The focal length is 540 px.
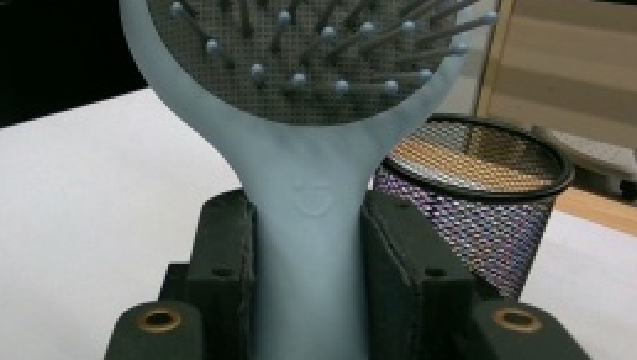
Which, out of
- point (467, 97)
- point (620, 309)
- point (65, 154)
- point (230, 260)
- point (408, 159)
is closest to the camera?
point (230, 260)

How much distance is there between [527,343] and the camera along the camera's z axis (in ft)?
0.22

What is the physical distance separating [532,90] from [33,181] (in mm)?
1311

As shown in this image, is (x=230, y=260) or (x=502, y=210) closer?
(x=230, y=260)

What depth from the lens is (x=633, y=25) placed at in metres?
1.26

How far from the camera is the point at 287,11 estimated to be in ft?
0.29

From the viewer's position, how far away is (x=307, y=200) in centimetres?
9.4

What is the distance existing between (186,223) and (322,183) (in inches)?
11.17

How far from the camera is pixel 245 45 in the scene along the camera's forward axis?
0.302ft

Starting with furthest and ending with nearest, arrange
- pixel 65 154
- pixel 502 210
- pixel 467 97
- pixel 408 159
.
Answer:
pixel 467 97 → pixel 65 154 → pixel 408 159 → pixel 502 210

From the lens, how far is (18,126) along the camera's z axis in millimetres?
484

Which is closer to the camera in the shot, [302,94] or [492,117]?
[302,94]

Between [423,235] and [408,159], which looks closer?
[423,235]

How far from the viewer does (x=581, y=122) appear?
1403mm

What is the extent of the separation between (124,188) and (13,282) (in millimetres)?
123

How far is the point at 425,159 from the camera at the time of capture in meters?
0.29

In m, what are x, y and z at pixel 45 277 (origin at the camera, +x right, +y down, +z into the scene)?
(-0.159, 0.057, 0.296)

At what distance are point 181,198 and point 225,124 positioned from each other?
310 millimetres

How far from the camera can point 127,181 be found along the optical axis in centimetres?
40.7

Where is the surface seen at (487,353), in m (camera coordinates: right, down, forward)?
(0.020, 0.021, 0.067)

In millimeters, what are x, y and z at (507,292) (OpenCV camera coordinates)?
(88, 53, 262)

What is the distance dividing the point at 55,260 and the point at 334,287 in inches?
10.85

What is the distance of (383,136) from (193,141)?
1.332 ft
